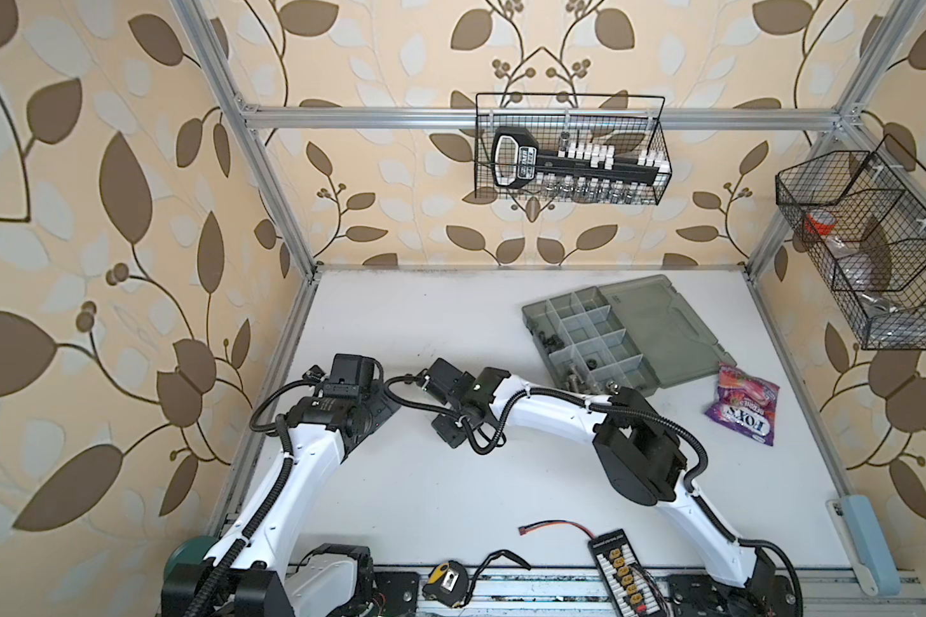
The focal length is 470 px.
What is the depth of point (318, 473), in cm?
52.3
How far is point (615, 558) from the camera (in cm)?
77.6
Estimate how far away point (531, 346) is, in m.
1.075
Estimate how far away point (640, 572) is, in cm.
75.8
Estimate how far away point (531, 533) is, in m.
0.825
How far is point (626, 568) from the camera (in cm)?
76.2
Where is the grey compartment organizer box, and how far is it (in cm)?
(643, 329), 109.8 cm
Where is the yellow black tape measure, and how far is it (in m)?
(447, 576), 0.749 m
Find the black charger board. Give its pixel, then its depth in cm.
(612, 551), 78.0 cm
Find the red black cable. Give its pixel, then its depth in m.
(528, 527), 0.826 m
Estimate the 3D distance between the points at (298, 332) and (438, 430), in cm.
50.2
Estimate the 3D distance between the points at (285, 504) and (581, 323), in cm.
77.6
